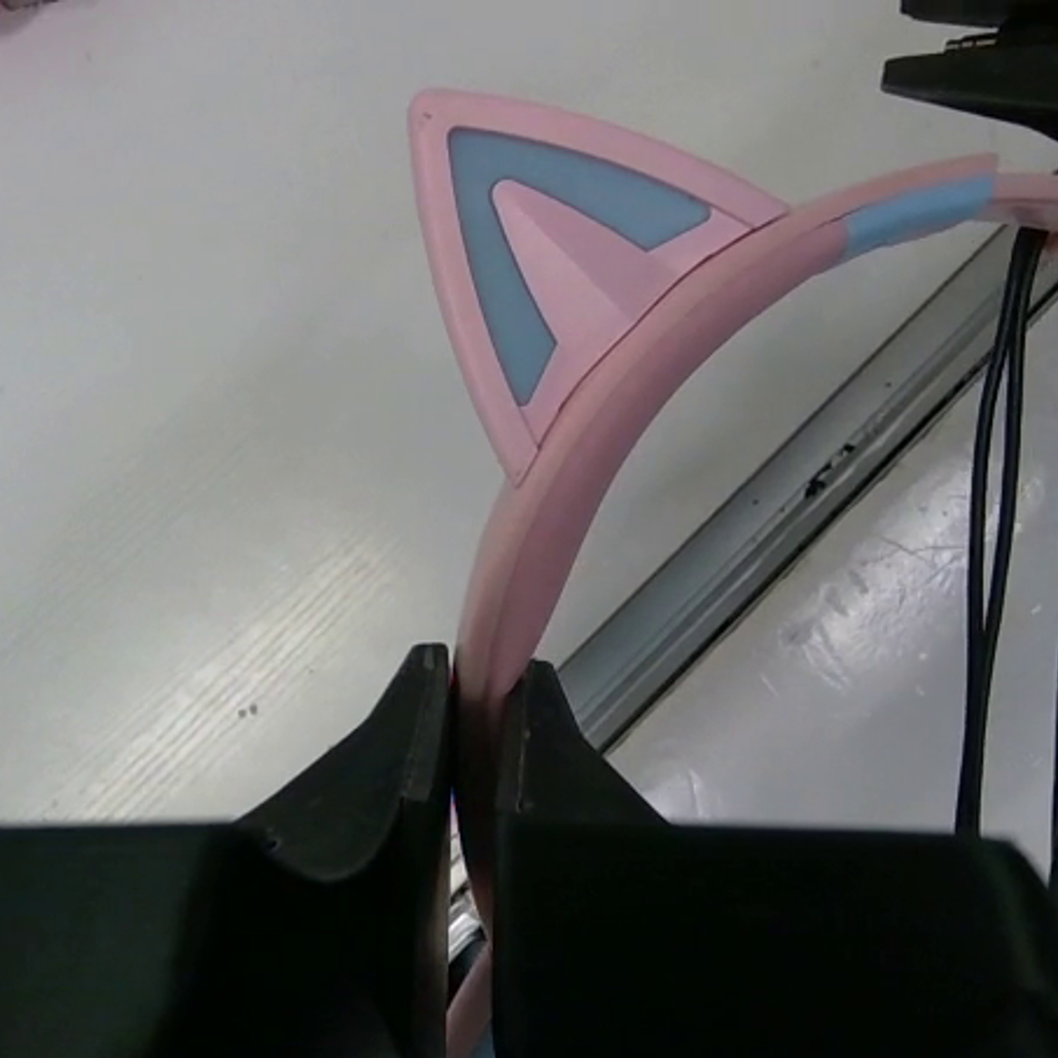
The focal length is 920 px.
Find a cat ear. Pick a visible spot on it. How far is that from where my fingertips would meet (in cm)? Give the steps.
Where the fingertips would meet: at (488, 671), depth ≈ 14.9 cm
Cat ear: at (564, 220), depth ≈ 12.0 cm
Forward = object depth - fingertip depth = 12.0 - 14.9 = -2.9 cm
Right of the fingertips ≈ 1.1 cm
Down from the fingertips ≈ -6.2 cm
Total distance = √(forward² + right² + down²) = √((-2.9)² + 1.1² + (-6.2)²) = 6.9 cm
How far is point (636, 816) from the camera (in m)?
0.081
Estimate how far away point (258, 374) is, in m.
0.414
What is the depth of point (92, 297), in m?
0.409
